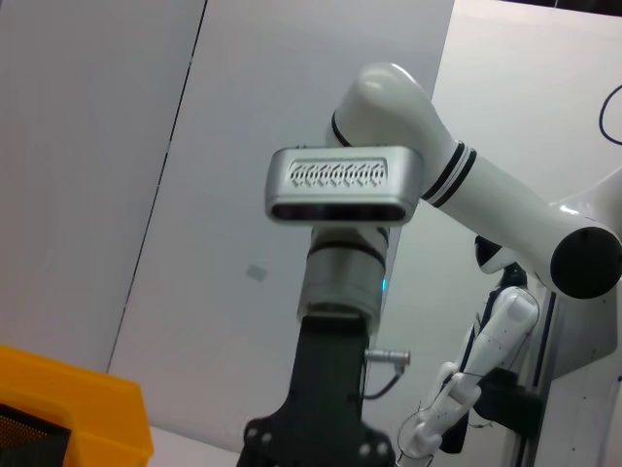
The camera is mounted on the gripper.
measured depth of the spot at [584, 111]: 260.4 centimetres
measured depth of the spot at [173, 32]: 92.8 centimetres
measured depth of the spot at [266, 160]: 93.3 centimetres
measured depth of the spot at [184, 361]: 90.0 centimetres
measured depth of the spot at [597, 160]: 255.2 centimetres
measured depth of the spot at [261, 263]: 90.6 centimetres
